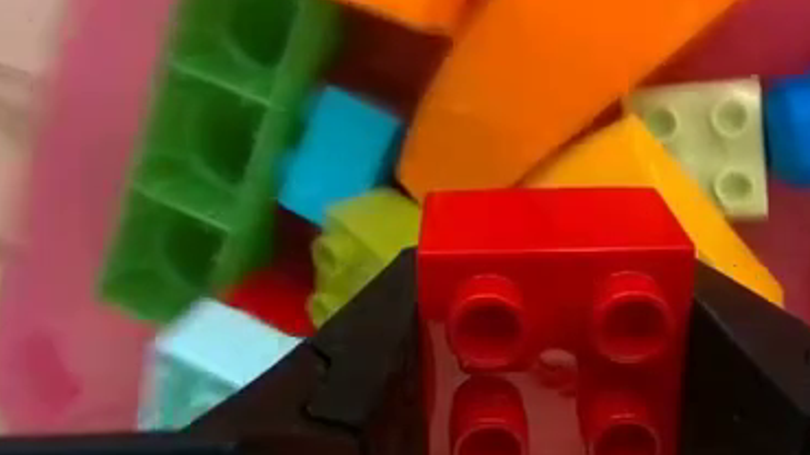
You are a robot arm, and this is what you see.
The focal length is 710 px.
object length the light blue block seen at column 340, row 162 = 1.2 in
grip width for the light blue block seen at column 340, row 162 = 0.9 in
